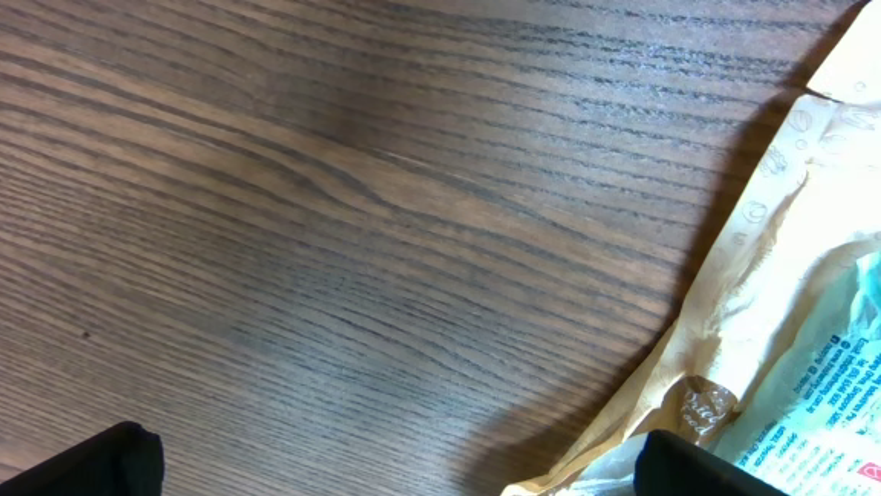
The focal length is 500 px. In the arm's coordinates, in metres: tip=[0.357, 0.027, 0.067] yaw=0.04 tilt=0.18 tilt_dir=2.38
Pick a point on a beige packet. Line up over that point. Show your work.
Beige packet: pixel (805, 221)
Going straight down, the gripper lands at: (419, 308)
Error right in the image ≈ 0.100 m
Error up in the image ≈ 0.036 m
Image right, in the arm's axes = (cos(yaw), sin(yaw)) = (cos(0.04), sin(0.04)) = (0.999, 0.040)
Image up, in the arm's axes = (-sin(yaw), cos(yaw)) = (-0.040, 0.999)
Move = error right × image right + error up × image up = 0.100 × (0.999, 0.040) + 0.036 × (-0.040, 0.999) = (0.098, 0.040) m
New position = tip + move = (0.357, 0.027) + (0.098, 0.040) = (0.455, 0.067) m
Distance to move = √(0.098² + 0.040²) = 0.106 m
Lined up already (within 0.02 m)? 0.106 ≥ 0.02, so no
